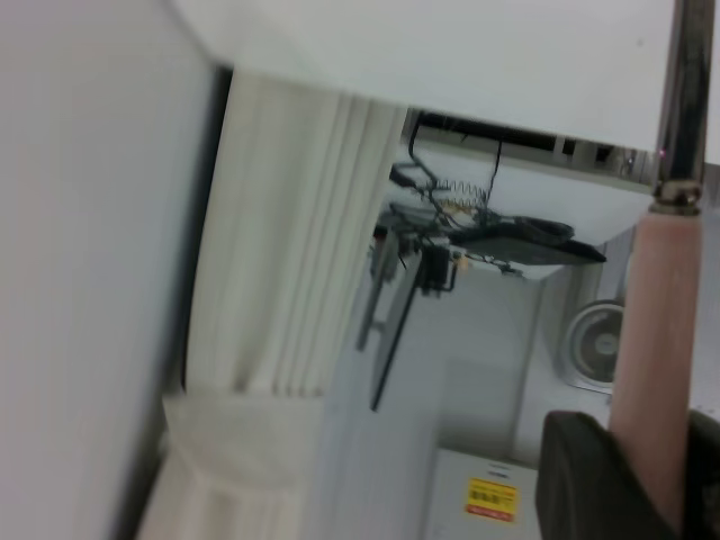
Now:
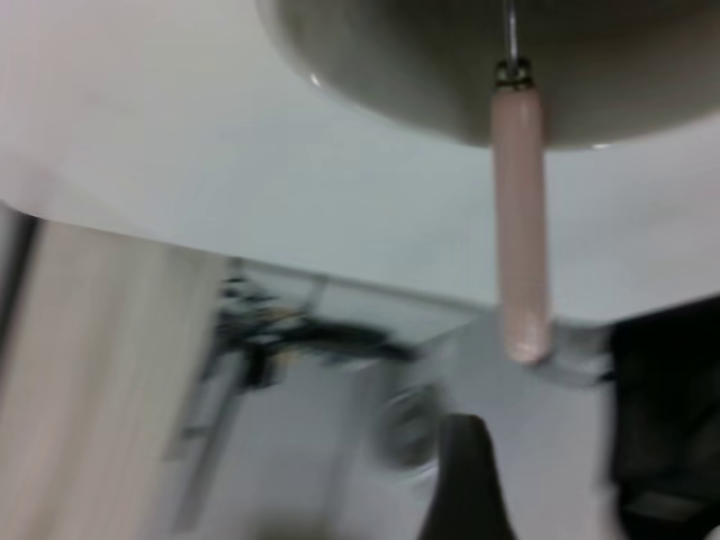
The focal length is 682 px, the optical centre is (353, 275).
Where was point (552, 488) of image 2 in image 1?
out of view
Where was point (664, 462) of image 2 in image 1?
out of view
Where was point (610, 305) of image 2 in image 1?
out of view
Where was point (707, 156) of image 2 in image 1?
out of view
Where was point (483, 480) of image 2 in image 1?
on the gripper
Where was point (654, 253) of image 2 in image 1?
out of view
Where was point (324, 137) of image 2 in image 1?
out of view
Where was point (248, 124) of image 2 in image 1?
out of view
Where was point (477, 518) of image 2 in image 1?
on the gripper
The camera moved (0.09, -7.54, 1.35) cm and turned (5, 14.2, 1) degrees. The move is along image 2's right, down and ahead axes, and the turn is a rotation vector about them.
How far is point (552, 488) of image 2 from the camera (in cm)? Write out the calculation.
Same point in image 1: out of view, so can't triangulate
Estimated depth ≈ 123.6 cm
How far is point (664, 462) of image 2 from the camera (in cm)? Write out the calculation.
Same point in image 1: out of view, so can't triangulate
Estimated depth ≈ 79.5 cm
